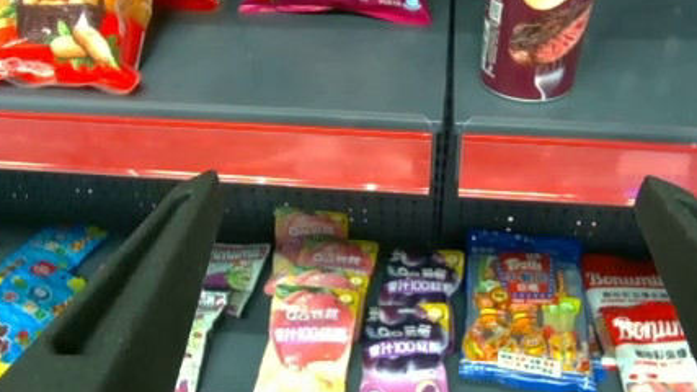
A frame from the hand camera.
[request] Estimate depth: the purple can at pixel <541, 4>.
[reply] The purple can at pixel <541, 4> sits about 31.1 centimetres away.
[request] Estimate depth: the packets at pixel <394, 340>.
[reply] The packets at pixel <394, 340> sits about 66.2 centimetres away.
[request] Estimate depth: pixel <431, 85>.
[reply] Pixel <431, 85> sits about 37.1 centimetres away.
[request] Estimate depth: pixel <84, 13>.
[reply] Pixel <84, 13> sits about 39.0 centimetres away.
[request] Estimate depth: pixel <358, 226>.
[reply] Pixel <358, 226> sits about 80.4 centimetres away.
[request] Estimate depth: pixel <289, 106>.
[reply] Pixel <289, 106> sits about 35.1 centimetres away.
